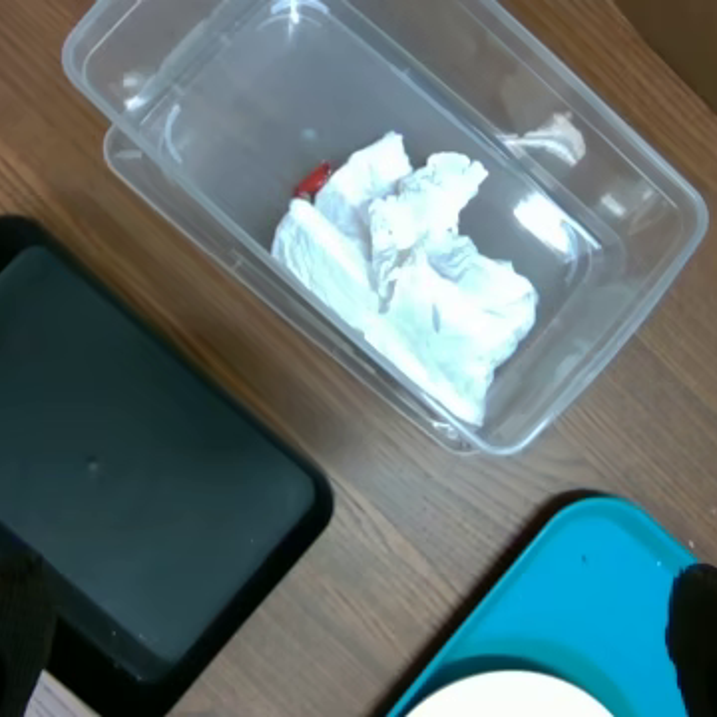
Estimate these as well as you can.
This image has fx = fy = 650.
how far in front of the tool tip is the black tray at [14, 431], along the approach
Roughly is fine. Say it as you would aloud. twenty-seven centimetres
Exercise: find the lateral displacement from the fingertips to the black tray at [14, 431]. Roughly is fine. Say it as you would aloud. twenty-two centimetres to the left
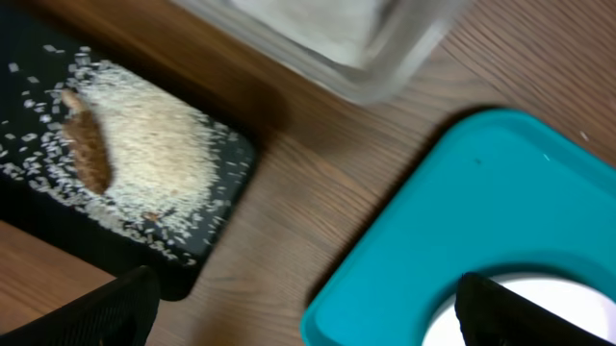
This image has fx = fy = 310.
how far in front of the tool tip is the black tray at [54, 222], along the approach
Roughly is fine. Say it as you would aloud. eighteen centimetres
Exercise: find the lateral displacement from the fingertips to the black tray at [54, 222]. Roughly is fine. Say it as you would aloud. twenty-five centimetres to the left
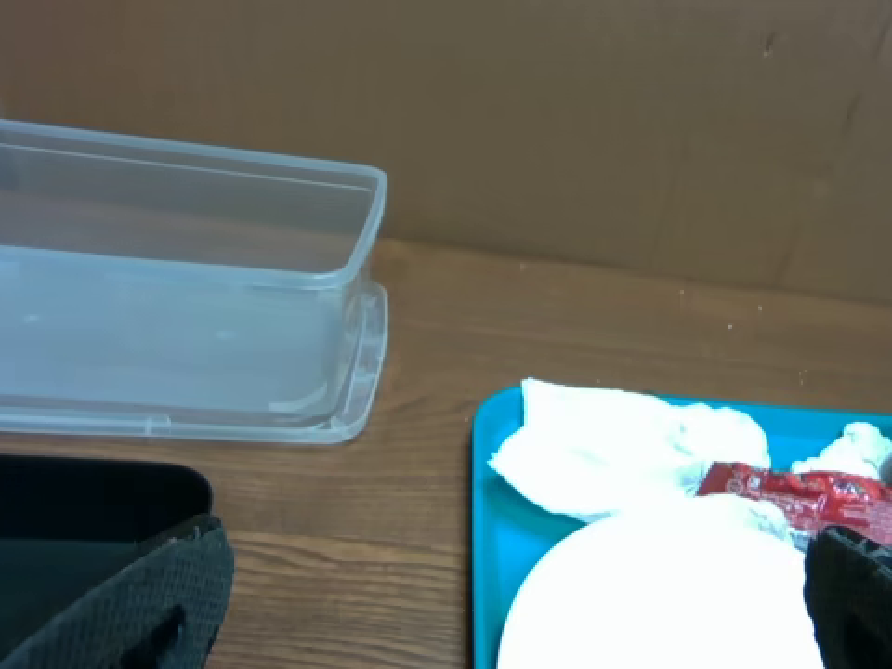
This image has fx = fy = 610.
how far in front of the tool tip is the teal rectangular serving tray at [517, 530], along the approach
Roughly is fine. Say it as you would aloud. sixteen centimetres
